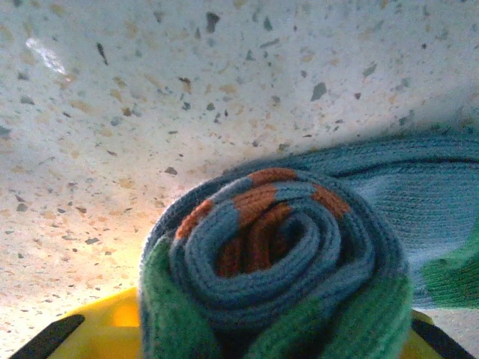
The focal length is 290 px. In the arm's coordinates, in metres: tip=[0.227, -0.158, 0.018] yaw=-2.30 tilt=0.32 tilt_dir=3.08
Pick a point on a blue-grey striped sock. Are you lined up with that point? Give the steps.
Blue-grey striped sock: at (277, 255)
Spot straight below the gripper: (236, 255)
Offset right in the picture ≈ 0.007 m
Offset up in the picture ≈ 0.024 m
Picture right, in the arm's axes = (cos(yaw), sin(yaw)) = (cos(-2.30), sin(-2.30)) = (-0.666, -0.746)
Picture up, in the arm's axes = (-sin(yaw), cos(yaw)) = (0.746, -0.666)
Move = offset right × picture right + offset up × picture up = 0.007 × (-0.666, -0.746) + 0.024 × (0.746, -0.666) = (0.013, -0.021) m
New position = tip + move = (0.227, -0.158) + (0.013, -0.021) = (0.240, -0.179) m
Length of the move = √(0.013² + (-0.021)²) = 0.025 m
Lined up (within 0.02 m)? 0.025 ≥ 0.02, so no
